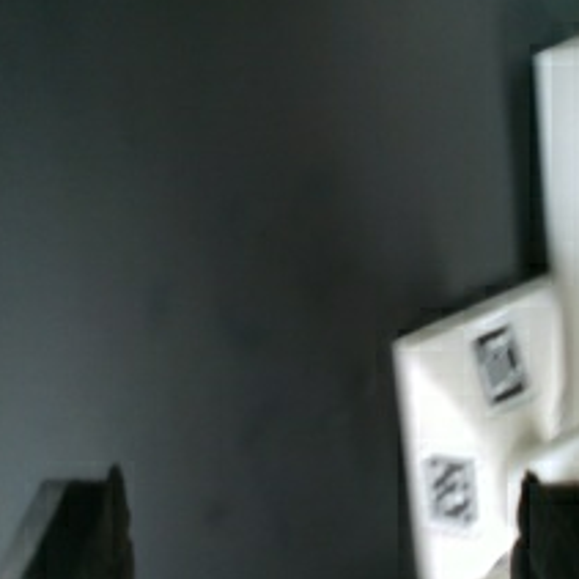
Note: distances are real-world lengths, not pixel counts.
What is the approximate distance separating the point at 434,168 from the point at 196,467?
0.14 meters

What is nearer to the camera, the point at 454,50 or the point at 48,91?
the point at 48,91

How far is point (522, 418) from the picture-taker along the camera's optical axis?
0.675 ft

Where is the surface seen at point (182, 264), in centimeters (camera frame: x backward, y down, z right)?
(-19.4, -0.6, -4.8)

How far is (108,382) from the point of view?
195mm

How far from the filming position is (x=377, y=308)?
0.21 metres

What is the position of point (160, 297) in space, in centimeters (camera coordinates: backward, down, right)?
(-19.4, 0.2, -5.8)

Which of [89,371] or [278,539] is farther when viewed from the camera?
[278,539]

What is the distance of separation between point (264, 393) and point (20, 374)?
10.6cm

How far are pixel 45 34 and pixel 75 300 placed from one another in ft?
0.20

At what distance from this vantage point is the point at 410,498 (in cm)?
23.1

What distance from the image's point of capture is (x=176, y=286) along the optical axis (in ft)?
0.64

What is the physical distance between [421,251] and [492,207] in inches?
1.54

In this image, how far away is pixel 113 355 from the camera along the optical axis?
0.636 ft

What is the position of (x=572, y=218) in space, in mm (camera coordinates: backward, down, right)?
(-208, -19, 136)

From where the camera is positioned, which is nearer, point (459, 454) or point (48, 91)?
point (48, 91)

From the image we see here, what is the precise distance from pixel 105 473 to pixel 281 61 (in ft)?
0.43

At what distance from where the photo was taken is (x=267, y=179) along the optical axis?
196 millimetres

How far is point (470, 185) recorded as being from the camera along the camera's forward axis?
0.703 feet

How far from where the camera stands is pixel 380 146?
8.02 inches

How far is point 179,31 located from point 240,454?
0.11 m
